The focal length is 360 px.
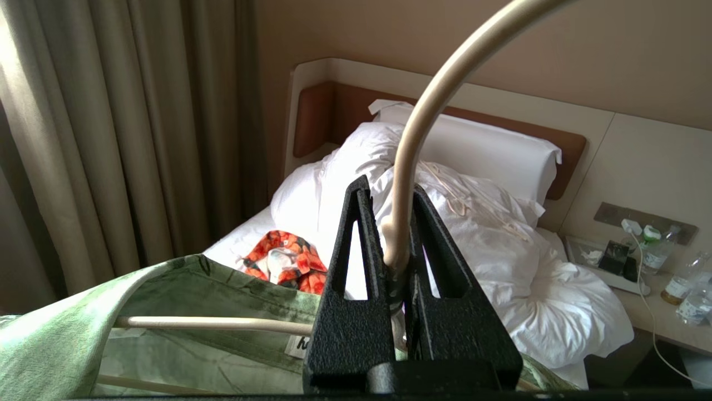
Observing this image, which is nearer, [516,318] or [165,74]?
[516,318]

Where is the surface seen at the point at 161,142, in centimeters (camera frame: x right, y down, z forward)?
(-88.4, -26.4, 160.9)

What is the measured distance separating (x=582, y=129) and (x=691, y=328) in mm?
794

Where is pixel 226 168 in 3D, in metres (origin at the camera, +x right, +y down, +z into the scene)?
(-0.717, -0.180, 1.958)

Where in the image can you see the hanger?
(422, 123)

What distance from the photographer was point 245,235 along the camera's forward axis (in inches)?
50.28

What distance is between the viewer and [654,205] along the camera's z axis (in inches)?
56.47

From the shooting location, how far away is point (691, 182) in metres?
1.362

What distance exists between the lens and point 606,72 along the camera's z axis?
129.3 centimetres

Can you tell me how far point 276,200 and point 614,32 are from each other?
4.436ft

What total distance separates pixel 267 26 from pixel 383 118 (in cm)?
92.9

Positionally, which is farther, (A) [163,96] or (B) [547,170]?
(A) [163,96]

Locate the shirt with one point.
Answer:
(166, 289)

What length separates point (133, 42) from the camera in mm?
1426

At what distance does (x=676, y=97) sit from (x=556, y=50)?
443 mm

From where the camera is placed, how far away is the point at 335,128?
169.4cm

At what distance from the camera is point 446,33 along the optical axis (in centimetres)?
147.0

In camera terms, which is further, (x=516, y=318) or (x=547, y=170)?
(x=547, y=170)

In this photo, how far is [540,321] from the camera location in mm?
913
